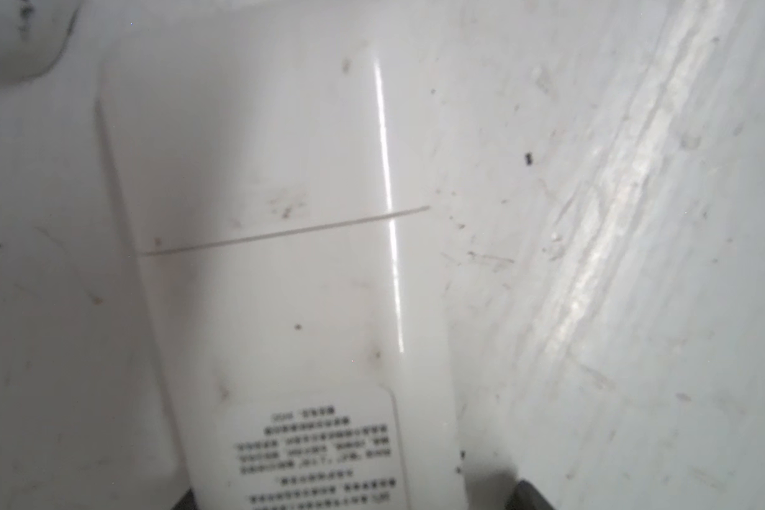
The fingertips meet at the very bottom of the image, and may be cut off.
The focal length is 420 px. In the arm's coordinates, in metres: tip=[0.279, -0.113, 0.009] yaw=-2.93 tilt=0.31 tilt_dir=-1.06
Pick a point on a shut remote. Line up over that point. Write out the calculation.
Shut remote: at (280, 223)
Where the gripper would land: (353, 504)
Gap right in the image ≈ -0.011 m
Gap up in the image ≈ 0.060 m
Image right, in the arm's axes = (cos(yaw), sin(yaw)) = (cos(-2.93), sin(-2.93)) = (-0.978, -0.210)
Image up, in the arm's axes = (-sin(yaw), cos(yaw)) = (0.210, -0.978)
Move = gap right * image right + gap up * image up = -0.011 * (-0.978, -0.210) + 0.060 * (0.210, -0.978) = (0.023, -0.056) m
Target = tip + move = (0.279, -0.113) + (0.023, -0.056) = (0.302, -0.169) m
Length of the move = sqrt(0.023^2 + (-0.056)^2) = 0.061 m
Lined up before the move (within 0.02 m)? 0.061 >= 0.02, so no
